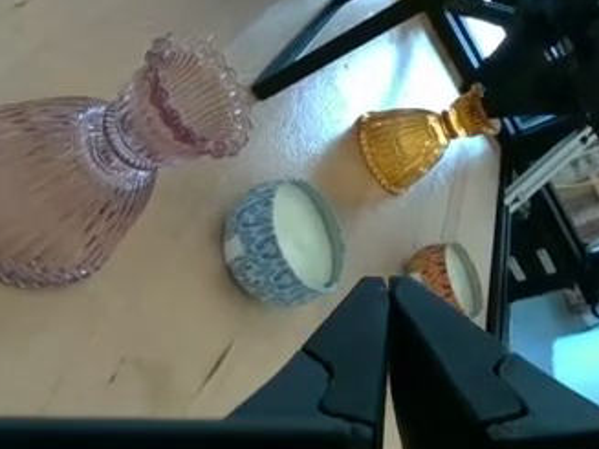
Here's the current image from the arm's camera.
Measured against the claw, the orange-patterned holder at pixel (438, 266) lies right.
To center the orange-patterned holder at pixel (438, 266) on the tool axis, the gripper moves 0.066 meters to the right and 0.131 meters down.
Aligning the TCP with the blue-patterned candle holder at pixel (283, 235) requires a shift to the left.
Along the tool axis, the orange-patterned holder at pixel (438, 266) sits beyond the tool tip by 0.277 meters.
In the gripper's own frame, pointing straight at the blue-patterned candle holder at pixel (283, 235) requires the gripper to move down.
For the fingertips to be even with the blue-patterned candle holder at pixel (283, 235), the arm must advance 0.153 meters.
